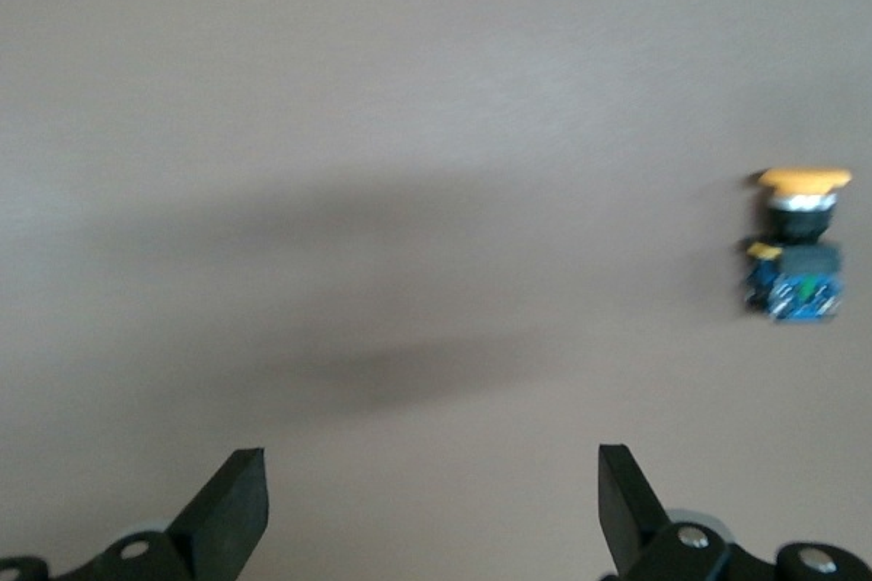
To point straight at the button seen at column 799, row 242, the robot's hand shifts in its camera picture up.
Relative to the jaws, the side-to-side position of the button seen at column 799, row 242 is 19 centimetres to the right.
Only counting the approach direction, the button seen at column 799, row 242 is forward of the fingertip plane by 14 centimetres.
